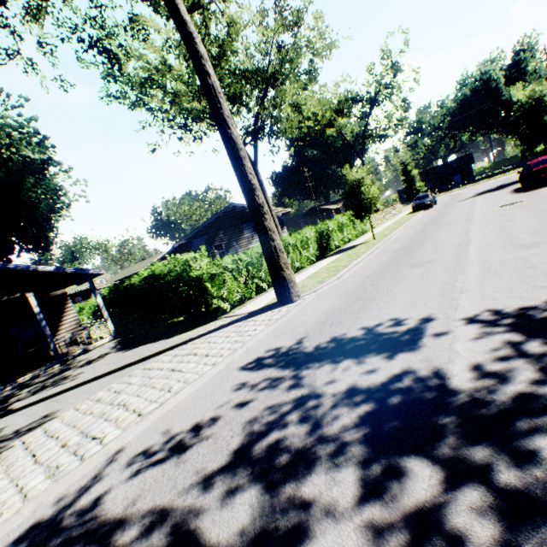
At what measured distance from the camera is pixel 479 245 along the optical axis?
29.4ft

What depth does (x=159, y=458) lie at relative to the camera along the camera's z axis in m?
3.85

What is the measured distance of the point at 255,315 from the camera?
9.51 meters

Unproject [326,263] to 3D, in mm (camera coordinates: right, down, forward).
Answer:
(2963, -545, 15172)

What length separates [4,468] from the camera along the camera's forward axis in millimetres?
4938

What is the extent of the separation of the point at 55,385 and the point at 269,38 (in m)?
27.0

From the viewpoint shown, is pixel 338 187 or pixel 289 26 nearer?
pixel 289 26

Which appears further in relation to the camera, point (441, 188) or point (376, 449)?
point (441, 188)

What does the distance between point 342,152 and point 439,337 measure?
274 ft

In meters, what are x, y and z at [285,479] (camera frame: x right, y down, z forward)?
(0.13, 2.15, 2.86)

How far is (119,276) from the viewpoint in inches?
2381

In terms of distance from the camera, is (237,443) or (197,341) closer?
(237,443)

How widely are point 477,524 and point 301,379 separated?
282cm

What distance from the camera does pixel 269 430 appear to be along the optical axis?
144 inches

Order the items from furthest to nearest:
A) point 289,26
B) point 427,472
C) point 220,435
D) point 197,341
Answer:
point 289,26, point 197,341, point 220,435, point 427,472

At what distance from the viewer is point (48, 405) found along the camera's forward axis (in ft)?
25.4

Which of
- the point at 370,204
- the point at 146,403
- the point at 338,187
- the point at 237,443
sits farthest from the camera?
the point at 338,187

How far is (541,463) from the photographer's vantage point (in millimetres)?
2213

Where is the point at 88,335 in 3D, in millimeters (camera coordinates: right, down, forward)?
(-11882, 3979, 17562)

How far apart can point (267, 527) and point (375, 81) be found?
43.9 m

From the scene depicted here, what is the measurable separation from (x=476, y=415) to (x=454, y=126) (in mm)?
80191

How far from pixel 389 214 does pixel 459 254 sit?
2599 centimetres

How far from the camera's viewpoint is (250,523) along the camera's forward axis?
2525 mm
